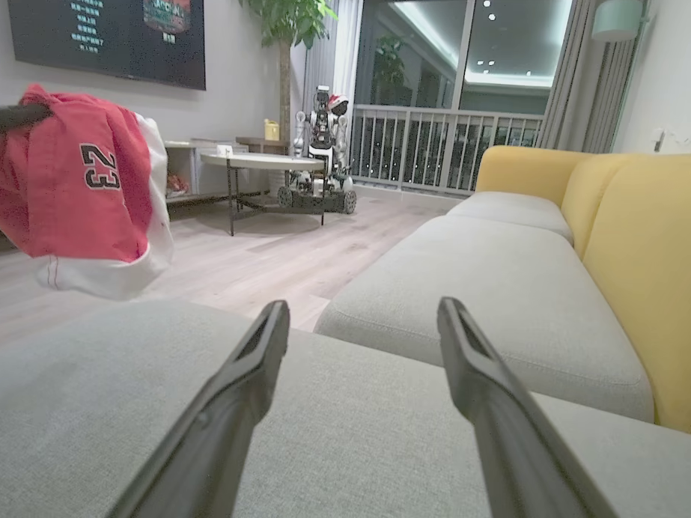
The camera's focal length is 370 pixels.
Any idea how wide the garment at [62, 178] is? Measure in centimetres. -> roughly 15.5 centimetres
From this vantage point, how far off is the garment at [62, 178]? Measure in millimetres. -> Close to 290 millimetres.
